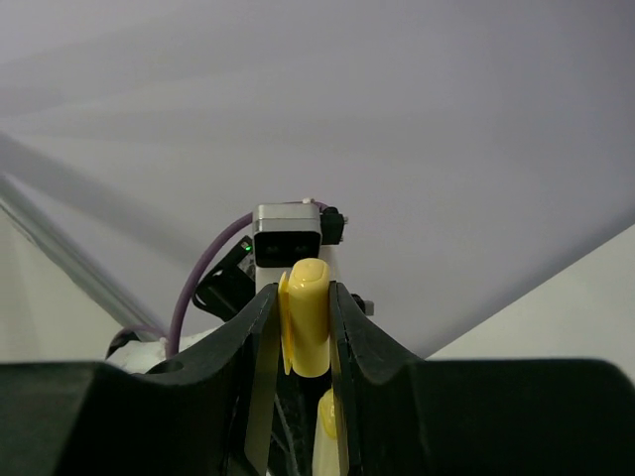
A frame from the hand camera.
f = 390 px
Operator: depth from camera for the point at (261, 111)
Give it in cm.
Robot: 61.7
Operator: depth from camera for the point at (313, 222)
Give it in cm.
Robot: 23.9
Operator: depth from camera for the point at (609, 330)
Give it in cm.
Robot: 46.7
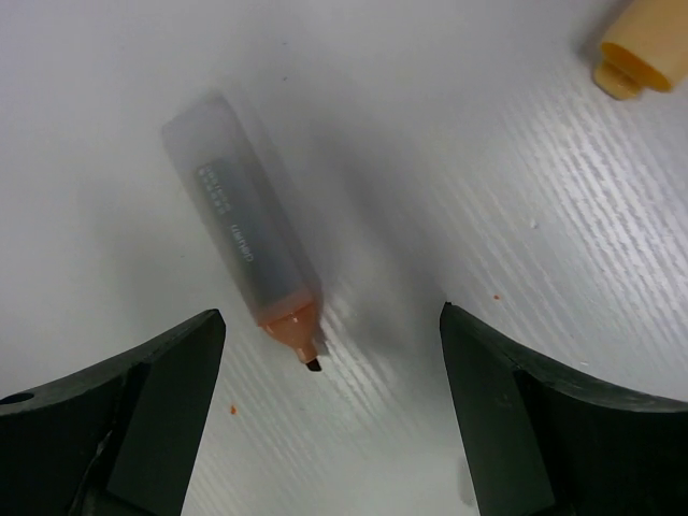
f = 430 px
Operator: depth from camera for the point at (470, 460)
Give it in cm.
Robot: 11.6
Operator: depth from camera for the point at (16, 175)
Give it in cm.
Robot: 17.7
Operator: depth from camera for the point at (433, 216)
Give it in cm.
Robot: 14.4
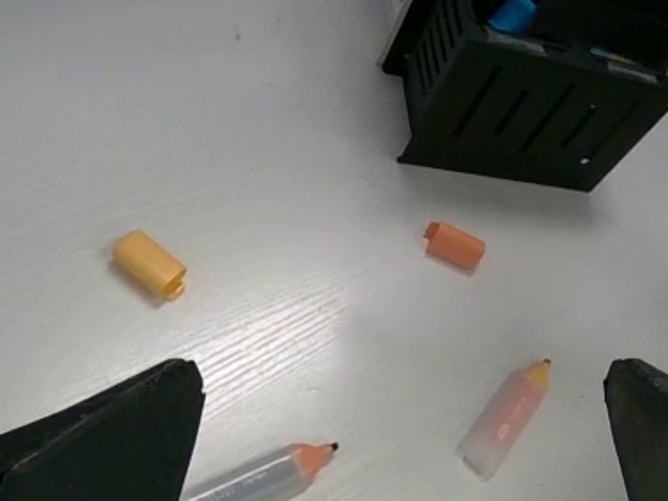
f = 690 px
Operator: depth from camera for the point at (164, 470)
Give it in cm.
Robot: 13.5
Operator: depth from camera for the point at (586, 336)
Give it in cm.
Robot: 50.9
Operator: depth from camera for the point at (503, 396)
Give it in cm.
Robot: 45.1
